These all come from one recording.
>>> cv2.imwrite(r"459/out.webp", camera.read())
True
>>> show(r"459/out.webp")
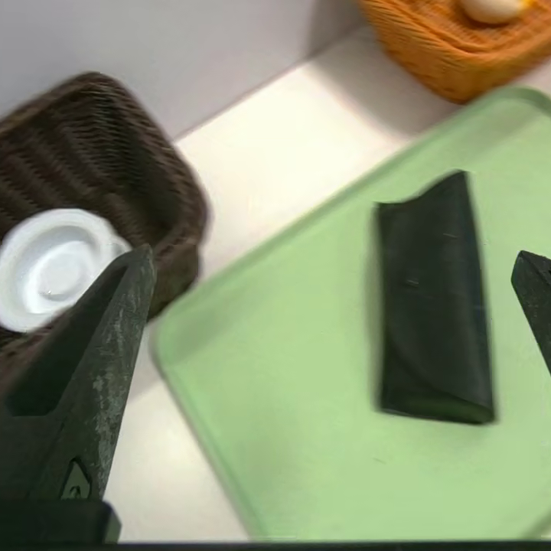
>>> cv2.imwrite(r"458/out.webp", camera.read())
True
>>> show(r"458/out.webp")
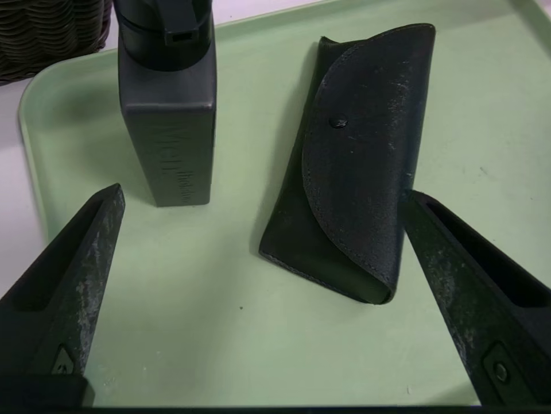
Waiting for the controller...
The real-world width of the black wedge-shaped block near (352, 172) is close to 6.6cm.
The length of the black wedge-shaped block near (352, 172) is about 15.2cm.
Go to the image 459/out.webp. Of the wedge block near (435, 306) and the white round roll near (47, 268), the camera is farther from the white round roll.
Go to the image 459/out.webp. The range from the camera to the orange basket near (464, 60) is 35.2cm.
